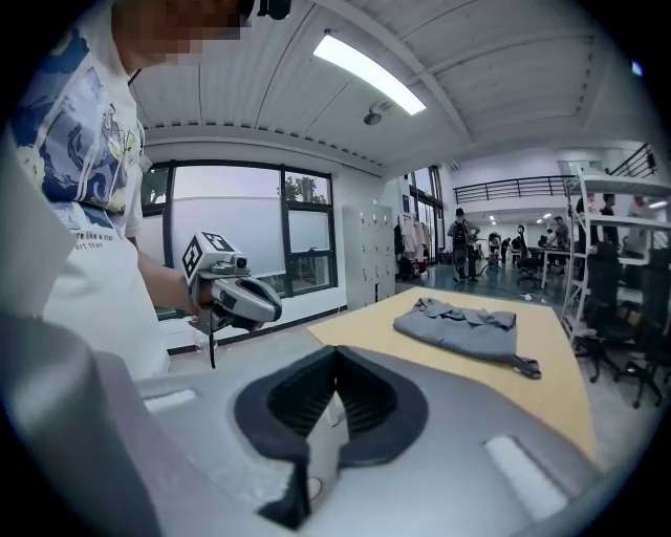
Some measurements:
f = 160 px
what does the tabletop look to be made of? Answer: It looks like light wood or a wood laminate.
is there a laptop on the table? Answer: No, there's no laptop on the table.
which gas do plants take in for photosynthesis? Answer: carbon dioxide
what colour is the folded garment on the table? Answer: grey
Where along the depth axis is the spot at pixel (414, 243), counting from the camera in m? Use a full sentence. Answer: The camera sees the spot at pixel (414, 243) at a depth of 3.34 m.
